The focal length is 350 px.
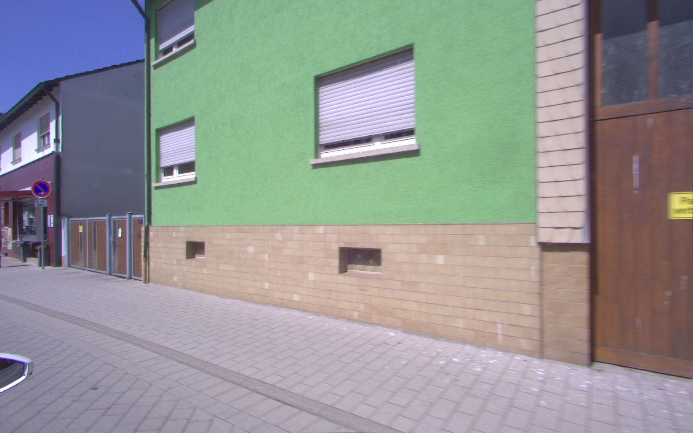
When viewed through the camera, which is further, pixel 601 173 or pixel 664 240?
pixel 601 173

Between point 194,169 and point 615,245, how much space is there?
27.4 ft

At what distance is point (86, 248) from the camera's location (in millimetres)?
11822

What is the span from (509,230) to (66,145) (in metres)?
15.6

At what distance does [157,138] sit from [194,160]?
66.0 inches

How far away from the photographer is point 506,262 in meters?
4.01

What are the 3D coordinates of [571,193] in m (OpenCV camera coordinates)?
(2.31, -0.29, 3.64)

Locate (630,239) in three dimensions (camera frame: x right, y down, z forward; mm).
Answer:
(2898, 164, 3628)

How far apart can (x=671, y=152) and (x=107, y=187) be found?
16701mm

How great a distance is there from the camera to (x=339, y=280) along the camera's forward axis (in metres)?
5.40

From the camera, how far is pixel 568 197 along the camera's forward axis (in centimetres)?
365

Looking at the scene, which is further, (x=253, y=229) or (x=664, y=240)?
(x=253, y=229)

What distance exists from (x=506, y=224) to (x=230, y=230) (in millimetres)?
5066

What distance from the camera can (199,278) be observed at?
7609mm

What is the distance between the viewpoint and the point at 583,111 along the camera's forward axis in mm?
3575

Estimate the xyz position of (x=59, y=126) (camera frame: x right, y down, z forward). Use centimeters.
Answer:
(-1064, -344, 1312)

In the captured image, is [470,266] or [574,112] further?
[470,266]

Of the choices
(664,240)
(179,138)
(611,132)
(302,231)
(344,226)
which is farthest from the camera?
(179,138)

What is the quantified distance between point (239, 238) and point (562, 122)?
216 inches

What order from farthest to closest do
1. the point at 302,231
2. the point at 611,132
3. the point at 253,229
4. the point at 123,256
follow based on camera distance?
the point at 123,256 > the point at 253,229 > the point at 302,231 > the point at 611,132

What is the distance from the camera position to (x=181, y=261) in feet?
26.3

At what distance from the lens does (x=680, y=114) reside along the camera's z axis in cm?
340

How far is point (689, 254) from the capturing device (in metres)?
3.38
